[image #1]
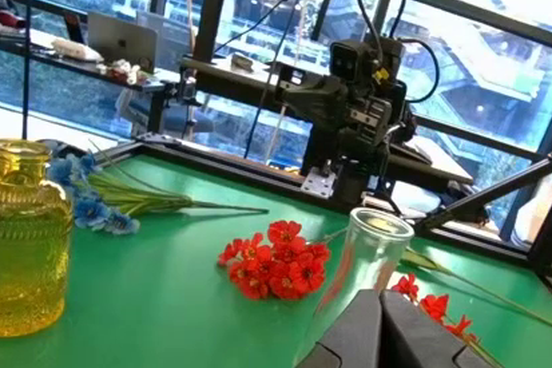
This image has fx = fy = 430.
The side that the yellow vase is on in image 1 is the left.
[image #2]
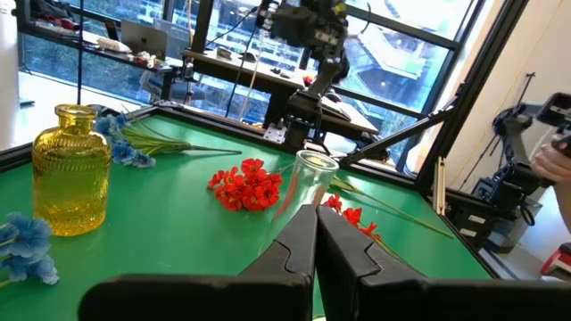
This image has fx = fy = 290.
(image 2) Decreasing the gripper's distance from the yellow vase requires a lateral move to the left.
